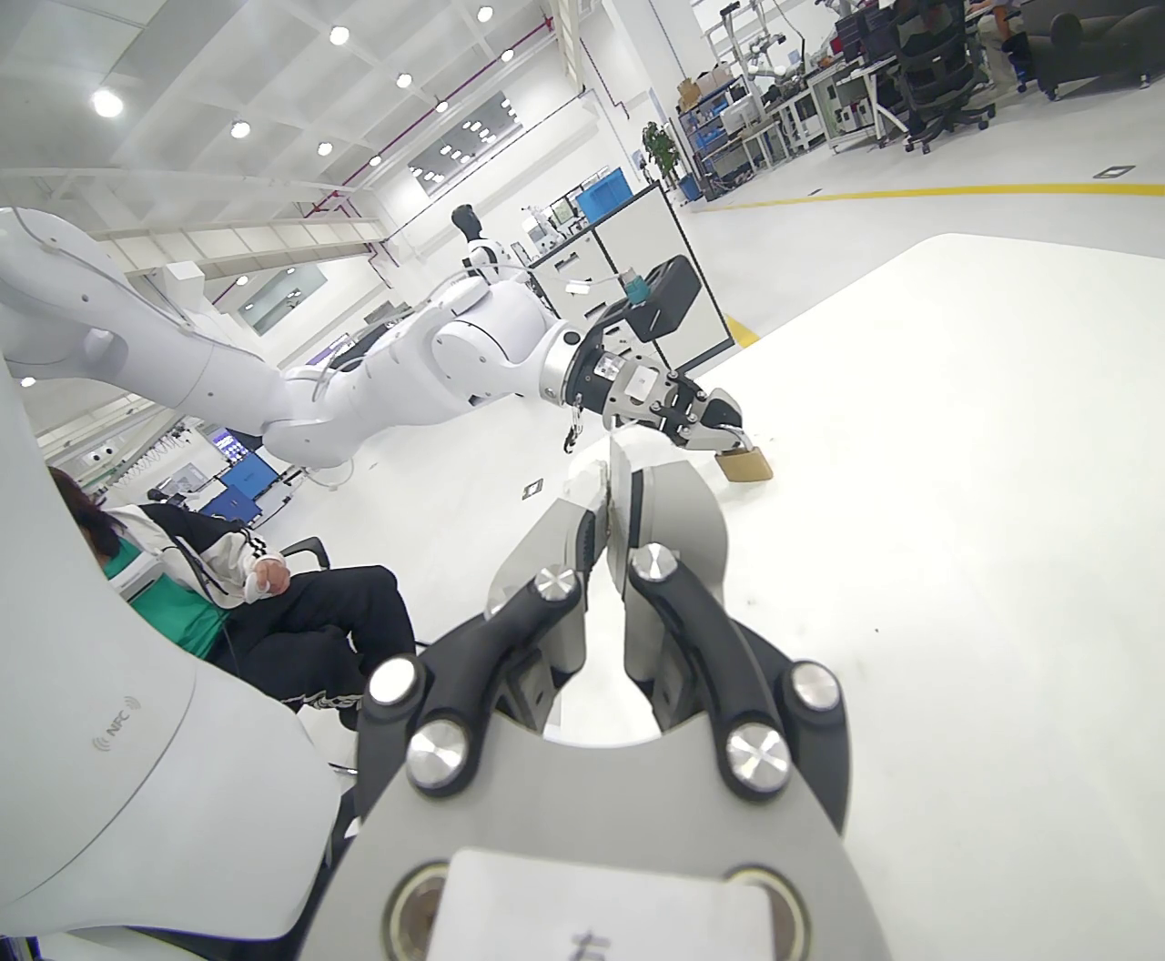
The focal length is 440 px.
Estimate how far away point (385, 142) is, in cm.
515.0
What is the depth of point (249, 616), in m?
1.079
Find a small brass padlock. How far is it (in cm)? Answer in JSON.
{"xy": [743, 464], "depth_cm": 39.2}
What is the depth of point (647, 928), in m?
0.043
